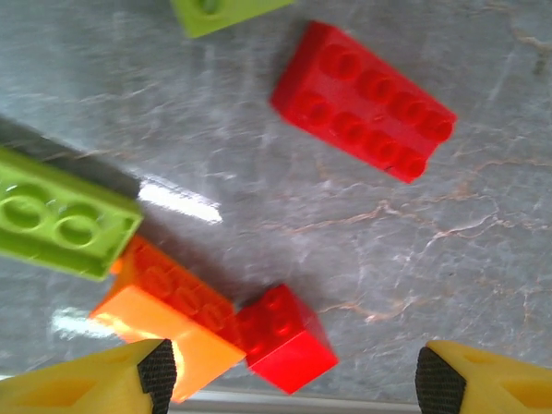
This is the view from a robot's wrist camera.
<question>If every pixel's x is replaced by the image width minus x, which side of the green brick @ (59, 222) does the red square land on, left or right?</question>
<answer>Left</answer>
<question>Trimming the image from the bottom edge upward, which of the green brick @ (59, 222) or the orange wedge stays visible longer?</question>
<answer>The green brick</answer>
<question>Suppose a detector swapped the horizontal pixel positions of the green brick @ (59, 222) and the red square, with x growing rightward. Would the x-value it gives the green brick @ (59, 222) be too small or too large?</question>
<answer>Too large</answer>
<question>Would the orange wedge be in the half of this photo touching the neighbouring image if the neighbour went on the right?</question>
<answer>No</answer>
